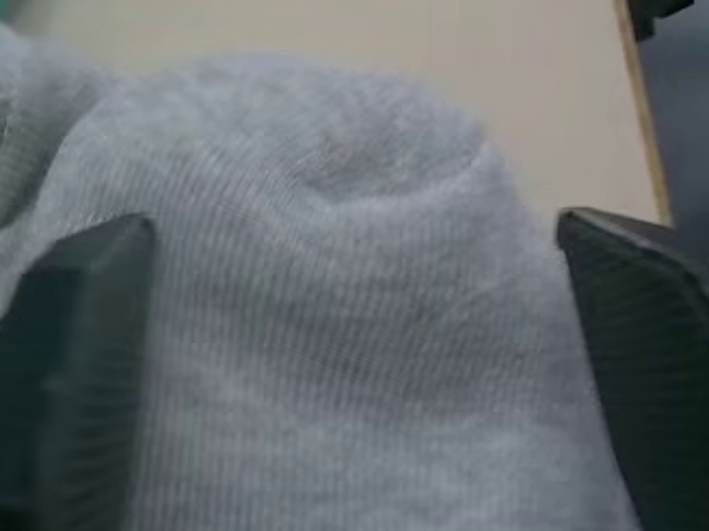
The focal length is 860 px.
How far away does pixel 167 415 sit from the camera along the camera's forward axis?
0.095 m

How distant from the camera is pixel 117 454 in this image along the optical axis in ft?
0.268

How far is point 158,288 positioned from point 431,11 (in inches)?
2.64

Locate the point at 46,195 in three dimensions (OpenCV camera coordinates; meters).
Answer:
(-0.039, -0.009, 0.105)

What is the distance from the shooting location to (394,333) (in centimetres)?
10.1

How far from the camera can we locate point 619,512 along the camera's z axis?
103 millimetres

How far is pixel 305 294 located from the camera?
0.322 ft

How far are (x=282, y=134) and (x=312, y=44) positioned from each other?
0.034 m

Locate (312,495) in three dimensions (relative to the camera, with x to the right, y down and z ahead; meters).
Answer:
(-0.005, 0.025, 0.096)

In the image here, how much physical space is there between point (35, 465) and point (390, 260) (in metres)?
0.051

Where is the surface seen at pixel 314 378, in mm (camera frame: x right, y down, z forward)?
(-5, 13, 100)

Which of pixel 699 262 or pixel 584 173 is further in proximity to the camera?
pixel 584 173

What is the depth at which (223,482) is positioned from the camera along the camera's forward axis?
94mm

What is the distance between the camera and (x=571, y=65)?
5.39 inches

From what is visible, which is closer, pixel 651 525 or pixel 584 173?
pixel 651 525

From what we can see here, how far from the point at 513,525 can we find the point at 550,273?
0.101 feet

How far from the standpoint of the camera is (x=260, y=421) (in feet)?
0.321

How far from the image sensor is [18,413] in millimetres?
63

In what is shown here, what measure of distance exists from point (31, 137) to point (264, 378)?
4.4 cm
